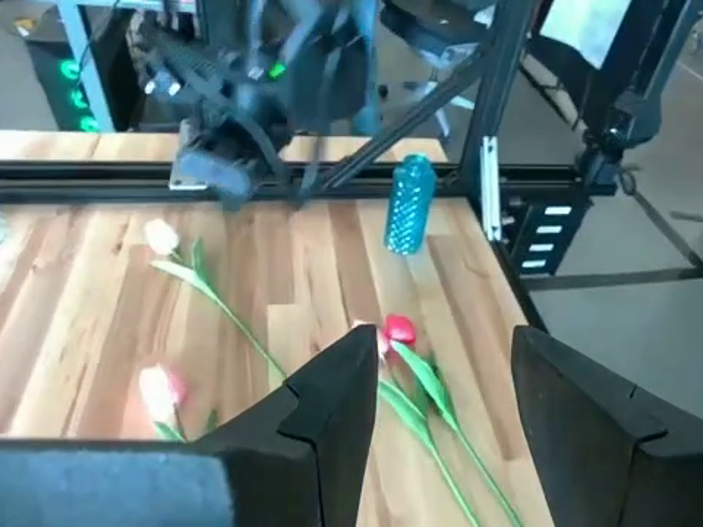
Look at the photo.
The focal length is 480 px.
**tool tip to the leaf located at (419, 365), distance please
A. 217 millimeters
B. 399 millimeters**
B.

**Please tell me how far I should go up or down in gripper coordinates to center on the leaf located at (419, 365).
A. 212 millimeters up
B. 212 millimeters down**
B.

